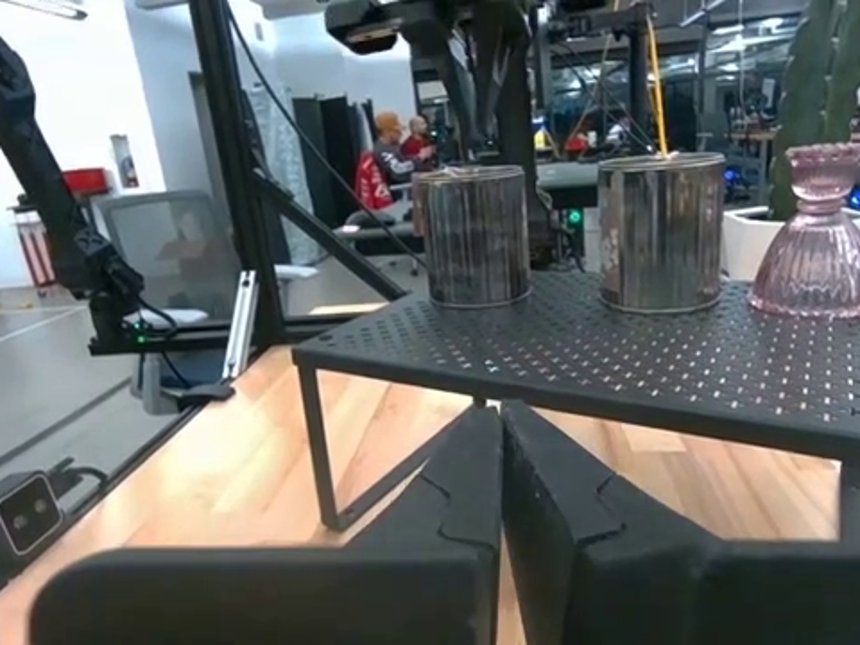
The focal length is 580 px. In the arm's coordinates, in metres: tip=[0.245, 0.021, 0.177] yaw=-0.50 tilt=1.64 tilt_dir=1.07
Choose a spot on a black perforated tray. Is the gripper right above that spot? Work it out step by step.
Black perforated tray: at (821, 387)
Going straight down, the gripper lands: below the picture
Gap right in the picture ≈ 0.143 m
Gap up in the picture ≈ 0.127 m
Picture right, in the arm's axes = (cos(yaw), sin(yaw)) = (cos(-0.50), sin(-0.50)) = (0.878, -0.479)
Picture up, in the arm's axes = (-sin(yaw), cos(yaw)) = (0.479, 0.878)
Move = gap right × picture right + gap up × picture up = 0.143 × (0.878, -0.479) + 0.127 × (0.479, 0.878) = (0.186, 0.043) m
Goal = tip + move = (0.245, 0.021) + (0.186, 0.043) = (0.431, 0.064) m
Distance to move = √(0.186² + 0.043²) = 0.191 m
Lined up (within 0.02 m)? 0.191 ≥ 0.02, so no
